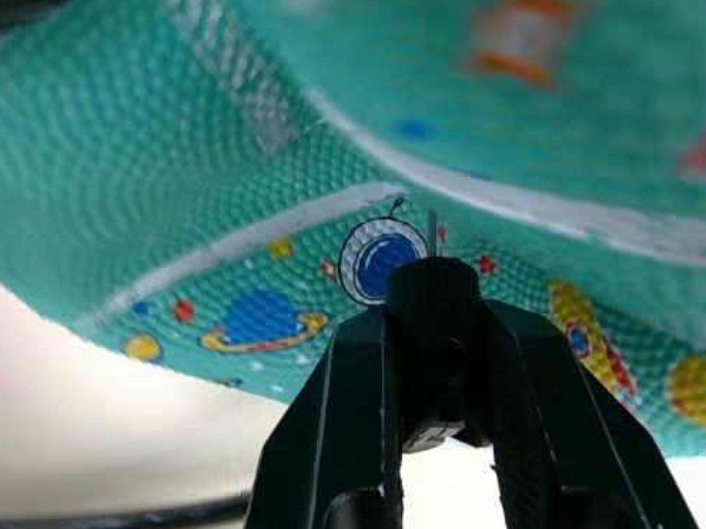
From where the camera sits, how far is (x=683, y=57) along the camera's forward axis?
0.221 feet

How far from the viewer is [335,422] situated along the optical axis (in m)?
0.067

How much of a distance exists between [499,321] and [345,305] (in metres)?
0.038

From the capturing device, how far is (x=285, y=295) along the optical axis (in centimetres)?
11.4

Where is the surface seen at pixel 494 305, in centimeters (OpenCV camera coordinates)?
(2.3, 0.7, 8.8)

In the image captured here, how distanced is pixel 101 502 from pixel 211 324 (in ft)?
0.361

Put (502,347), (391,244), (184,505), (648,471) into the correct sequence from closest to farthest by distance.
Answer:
(648,471), (502,347), (391,244), (184,505)

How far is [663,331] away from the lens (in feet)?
0.295

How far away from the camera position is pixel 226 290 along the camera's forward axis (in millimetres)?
114

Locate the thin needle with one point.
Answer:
(432, 227)

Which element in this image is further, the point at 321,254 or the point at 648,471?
the point at 321,254

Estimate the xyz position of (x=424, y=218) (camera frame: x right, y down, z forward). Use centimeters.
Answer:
(1.4, -0.9, 11.1)

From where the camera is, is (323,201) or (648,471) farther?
(323,201)

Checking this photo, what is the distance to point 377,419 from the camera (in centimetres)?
6.7

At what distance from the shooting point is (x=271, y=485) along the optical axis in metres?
0.062

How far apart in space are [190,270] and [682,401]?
9.4cm

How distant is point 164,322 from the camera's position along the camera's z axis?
0.383 feet
